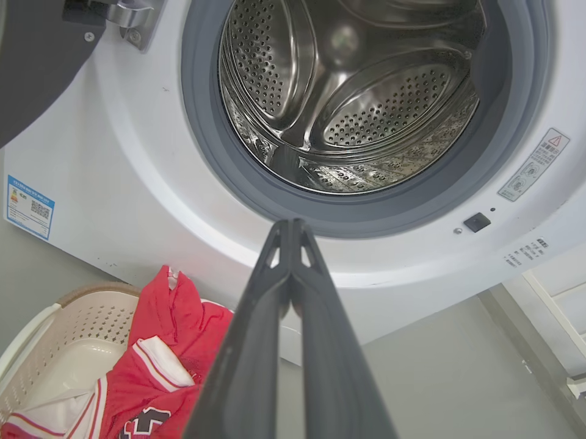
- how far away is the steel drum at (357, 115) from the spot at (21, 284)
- 69.3 cm
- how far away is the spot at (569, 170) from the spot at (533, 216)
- 6.0 cm
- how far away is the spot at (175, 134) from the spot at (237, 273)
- 21.7 cm
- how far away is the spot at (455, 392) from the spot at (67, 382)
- 105.1 cm
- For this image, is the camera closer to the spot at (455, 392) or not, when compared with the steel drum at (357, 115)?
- no
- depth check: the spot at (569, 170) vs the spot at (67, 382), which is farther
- the spot at (67, 382)
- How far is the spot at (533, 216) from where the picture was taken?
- 32.9 cm
